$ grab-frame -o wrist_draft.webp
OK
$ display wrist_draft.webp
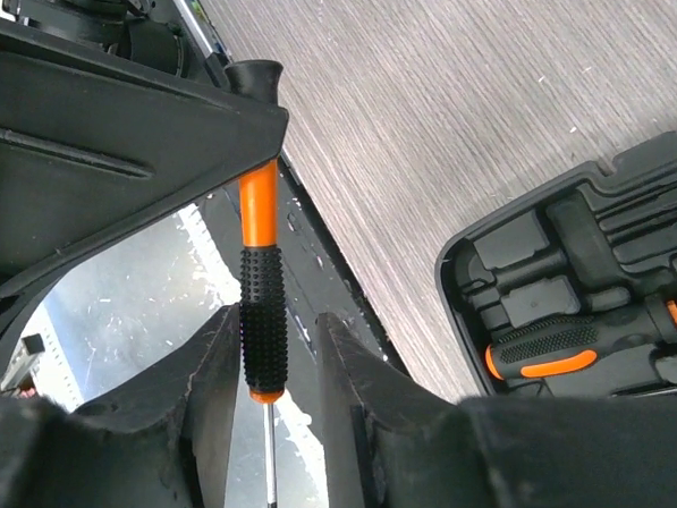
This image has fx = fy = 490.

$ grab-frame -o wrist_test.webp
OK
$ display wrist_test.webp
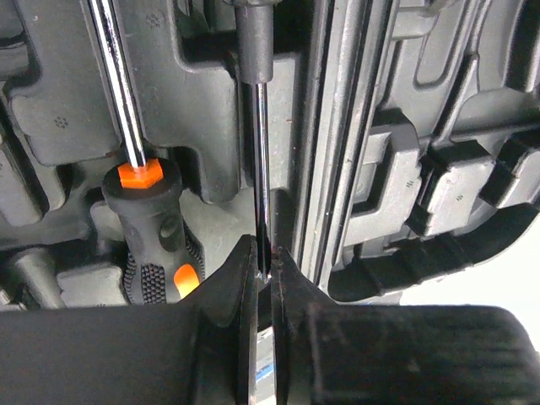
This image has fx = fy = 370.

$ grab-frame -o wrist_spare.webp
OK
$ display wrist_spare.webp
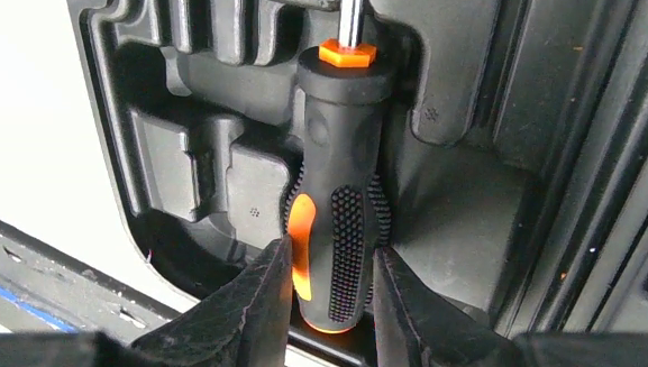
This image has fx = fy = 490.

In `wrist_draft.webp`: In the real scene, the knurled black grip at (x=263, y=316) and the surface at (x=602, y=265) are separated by eight inches, point to point.
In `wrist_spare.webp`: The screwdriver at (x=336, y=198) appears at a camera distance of five inches.
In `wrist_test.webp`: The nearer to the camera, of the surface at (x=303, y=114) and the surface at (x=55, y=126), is the surface at (x=55, y=126).
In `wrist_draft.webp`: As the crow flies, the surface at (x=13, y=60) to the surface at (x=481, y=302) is eleven inches.
